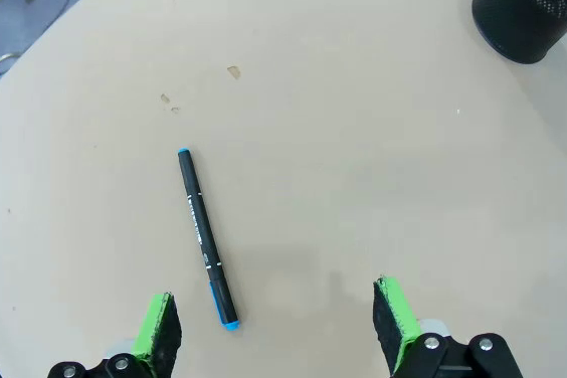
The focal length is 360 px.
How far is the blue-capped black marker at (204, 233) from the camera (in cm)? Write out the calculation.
True size: about 13.0 cm
Edges: (180, 149), (232, 329)
Apparent size = sqrt((232 - 180)^2 + (329 - 149)^2) = 187 px
Depth = focal length * true size / apparent size = 360 * 13.0 / 187 = 25.0 cm
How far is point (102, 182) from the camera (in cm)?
27.2
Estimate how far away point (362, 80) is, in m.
0.25
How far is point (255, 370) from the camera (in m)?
0.24
